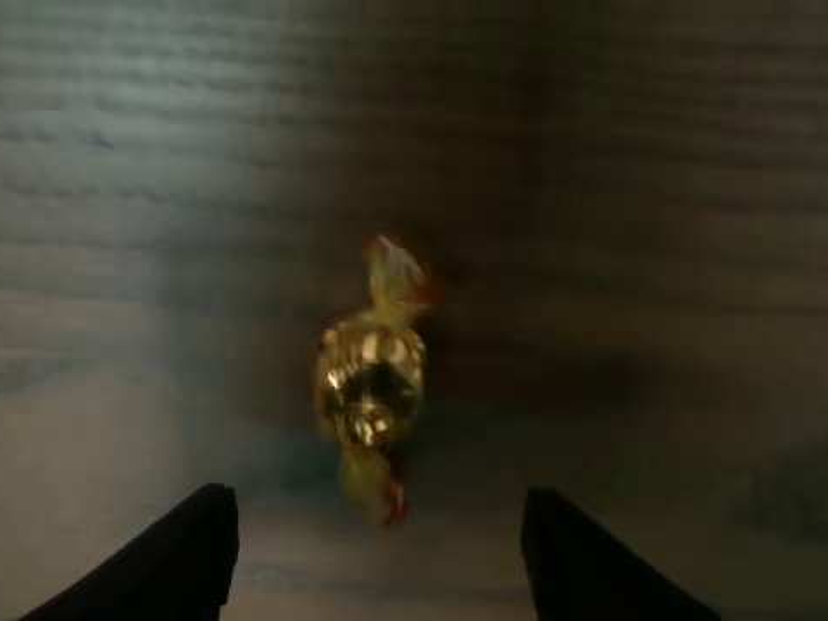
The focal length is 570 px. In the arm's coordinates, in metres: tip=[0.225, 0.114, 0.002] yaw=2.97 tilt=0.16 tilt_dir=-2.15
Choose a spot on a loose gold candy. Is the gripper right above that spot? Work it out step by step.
Loose gold candy: pixel (370, 390)
Spot straight below the gripper: (386, 463)
Error right in the image ≈ -0.004 m
Error up in the image ≈ 0.019 m
Image right, in the arm's axes = (cos(yaw), sin(yaw)) = (cos(2.97), sin(2.97)) = (-0.985, 0.171)
Image up, in the arm's axes = (-sin(yaw), cos(yaw)) = (-0.171, -0.985)
Move = error right × image right + error up × image up = -0.004 × (-0.985, 0.171) + 0.019 × (-0.171, -0.985) = (0.001, -0.019) m
Goal = tip + move = (0.225, 0.114) + (0.001, -0.019) = (0.226, 0.095) m
Distance to move = √(0.001² + (-0.019)²) = 0.019 m
Lined up (within 0.02 m)? 0.019 < 0.02, so yes
